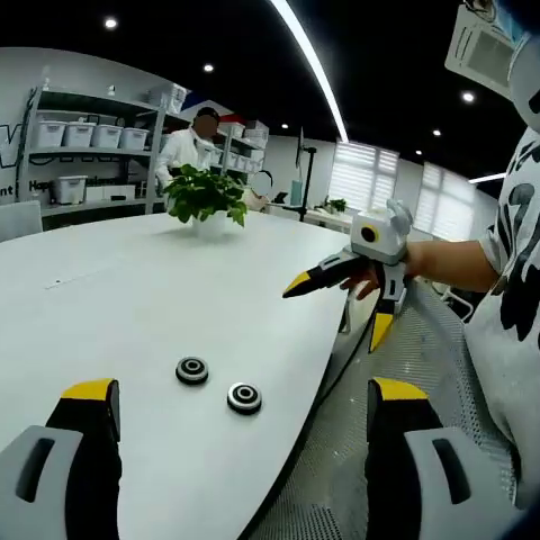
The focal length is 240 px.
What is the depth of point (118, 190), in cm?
222.0
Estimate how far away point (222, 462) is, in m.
0.19
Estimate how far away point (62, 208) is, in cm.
153.7
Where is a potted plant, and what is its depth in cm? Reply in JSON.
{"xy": [205, 196], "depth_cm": 87.3}
